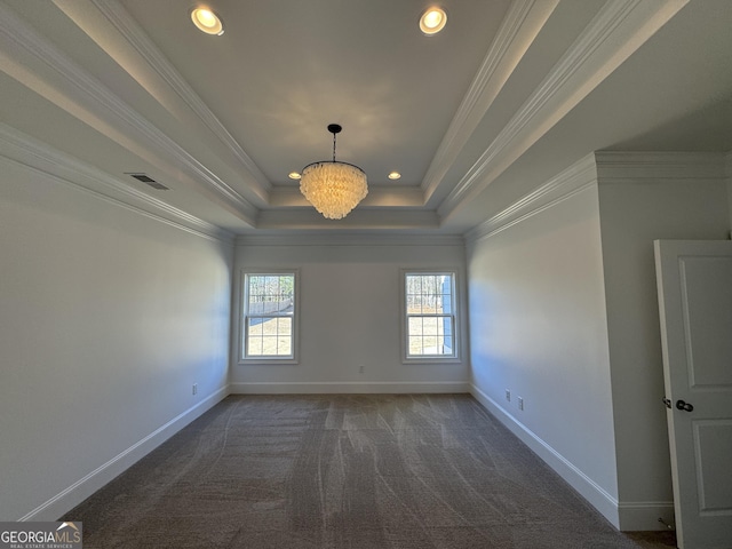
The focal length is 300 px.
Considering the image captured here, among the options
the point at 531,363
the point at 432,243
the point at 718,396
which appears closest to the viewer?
the point at 718,396

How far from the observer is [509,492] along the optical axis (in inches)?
99.3

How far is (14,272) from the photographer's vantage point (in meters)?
1.96

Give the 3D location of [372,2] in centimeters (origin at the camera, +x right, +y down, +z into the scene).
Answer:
(3, -137, 154)

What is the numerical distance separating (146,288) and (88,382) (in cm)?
102

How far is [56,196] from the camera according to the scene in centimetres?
223

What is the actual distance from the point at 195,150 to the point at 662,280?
3681mm

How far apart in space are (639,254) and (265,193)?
400cm

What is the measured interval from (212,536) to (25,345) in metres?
1.78

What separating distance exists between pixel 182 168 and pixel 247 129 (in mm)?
680

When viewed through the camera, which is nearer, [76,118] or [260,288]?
[76,118]

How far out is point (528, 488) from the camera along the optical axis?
2555 mm

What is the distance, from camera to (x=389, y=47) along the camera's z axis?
1822 mm

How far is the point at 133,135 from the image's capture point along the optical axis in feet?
6.90

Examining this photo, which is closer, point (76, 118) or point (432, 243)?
point (76, 118)

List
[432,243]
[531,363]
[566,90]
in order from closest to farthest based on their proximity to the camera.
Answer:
[566,90]
[531,363]
[432,243]

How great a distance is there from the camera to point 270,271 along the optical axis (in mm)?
5227

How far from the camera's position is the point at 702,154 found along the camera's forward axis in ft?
7.26

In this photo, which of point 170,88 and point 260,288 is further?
point 260,288

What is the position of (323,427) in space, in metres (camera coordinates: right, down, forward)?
(-0.53, 1.89, 3.77)

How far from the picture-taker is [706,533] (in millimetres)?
1924

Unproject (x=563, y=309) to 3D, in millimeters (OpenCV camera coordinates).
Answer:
(1754, 310, 2711)

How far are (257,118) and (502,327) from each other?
11.8 feet
